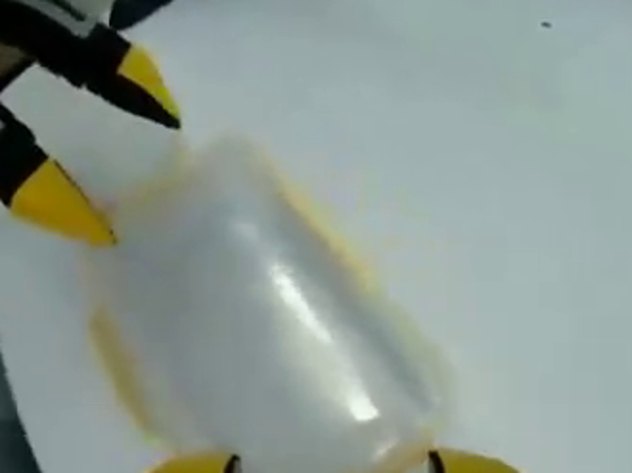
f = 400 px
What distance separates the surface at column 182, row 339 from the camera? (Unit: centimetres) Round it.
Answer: About 23 cm from the camera.
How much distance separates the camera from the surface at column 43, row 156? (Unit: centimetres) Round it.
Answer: 13 cm or so.
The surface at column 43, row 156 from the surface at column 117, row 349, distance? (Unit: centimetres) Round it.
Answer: Best guess: 15 cm.
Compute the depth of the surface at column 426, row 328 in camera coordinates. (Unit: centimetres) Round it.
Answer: The camera is 21 cm from the surface at column 426, row 328.
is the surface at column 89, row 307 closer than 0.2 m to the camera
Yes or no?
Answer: no
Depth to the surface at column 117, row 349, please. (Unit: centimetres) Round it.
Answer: Approximately 23 cm.
